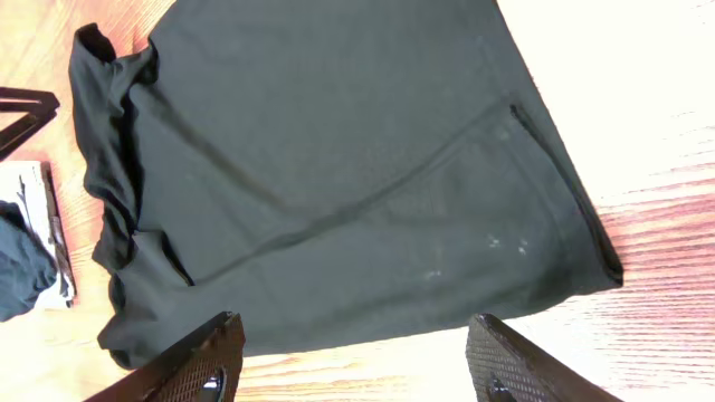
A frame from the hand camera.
<question>With respect to the gripper, is the garment near [331, 176] located on the left or on the right?
[A] right [B] left</question>
<answer>B</answer>
<question>Compute the depth of the garment near [331, 176] in camera coordinates.
[A] 9.6 centimetres [B] 49.7 centimetres [C] 28.8 centimetres [D] 16.6 centimetres</question>
<answer>C</answer>
